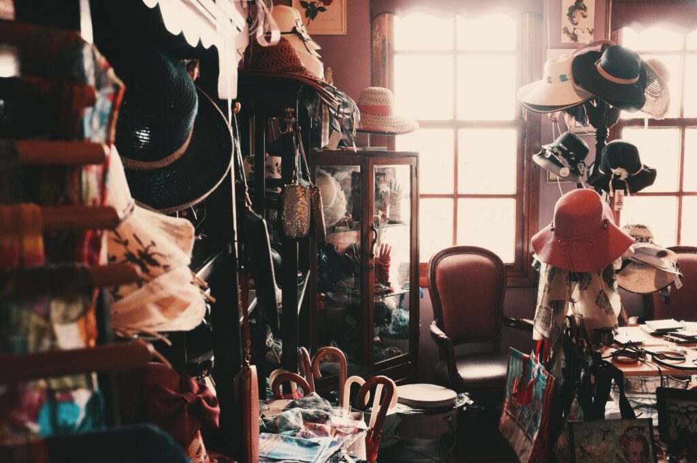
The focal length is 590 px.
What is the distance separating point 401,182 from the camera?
11.4ft

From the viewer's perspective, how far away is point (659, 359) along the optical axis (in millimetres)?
2463

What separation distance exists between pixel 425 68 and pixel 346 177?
1.21m

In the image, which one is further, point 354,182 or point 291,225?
point 354,182

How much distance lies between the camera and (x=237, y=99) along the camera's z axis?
205cm

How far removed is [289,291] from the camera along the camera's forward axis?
7.66 feet

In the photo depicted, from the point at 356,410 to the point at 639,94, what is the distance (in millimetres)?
2003

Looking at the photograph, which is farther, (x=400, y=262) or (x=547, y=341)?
(x=400, y=262)

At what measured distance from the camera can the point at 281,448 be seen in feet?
4.90

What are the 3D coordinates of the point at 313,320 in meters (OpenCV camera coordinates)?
(-0.19, 0.47, 3.14)

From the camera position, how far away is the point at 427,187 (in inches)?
158

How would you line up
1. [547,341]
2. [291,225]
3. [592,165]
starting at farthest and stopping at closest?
[592,165] > [547,341] > [291,225]

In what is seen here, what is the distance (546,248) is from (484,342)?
1429mm

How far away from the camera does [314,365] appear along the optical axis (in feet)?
7.42

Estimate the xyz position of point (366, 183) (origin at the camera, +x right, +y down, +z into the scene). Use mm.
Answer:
(98, -261, 3230)

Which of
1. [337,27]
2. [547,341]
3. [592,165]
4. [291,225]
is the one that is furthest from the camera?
[337,27]

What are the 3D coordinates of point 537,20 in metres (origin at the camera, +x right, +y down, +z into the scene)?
(1.21, -1.35, 3.80)

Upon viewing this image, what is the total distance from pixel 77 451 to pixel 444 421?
290 centimetres

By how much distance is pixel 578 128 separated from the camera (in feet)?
12.7

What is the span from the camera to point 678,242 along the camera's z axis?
4.09 meters

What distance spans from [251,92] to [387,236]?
1.62 m

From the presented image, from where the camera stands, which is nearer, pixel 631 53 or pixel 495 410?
pixel 631 53

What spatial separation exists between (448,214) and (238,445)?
298 centimetres
